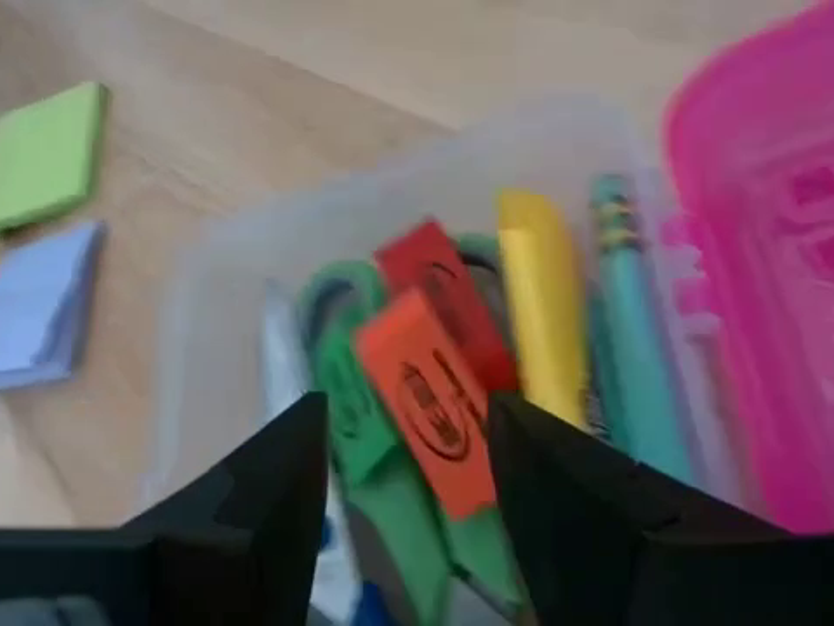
For the box at pixel x=228, y=277 to end up at the scissors at pixel x=367, y=287, does it shift right or left?
right
Would a robot that picked up the box at pixel x=228, y=277 and carried it to the orange block at pixel x=428, y=404 need to move it farther from the camera or closer to the camera?
closer
Seen from the wrist camera, is moving the box at pixel x=228, y=277 toward the orange block at pixel x=428, y=404 a move to the right or to the left?
right
Would the fingertips overshoot the level of the scissors at pixel x=367, y=287 were the gripper moved 1 inch forward along its axis?
nope
In the picture, does the path from the orange block at pixel x=428, y=404 to the box at pixel x=228, y=277 go down or up?
up
With respect to the picture, does the orange block at pixel x=428, y=404 head down or up to reach the scissors at pixel x=367, y=287?
up
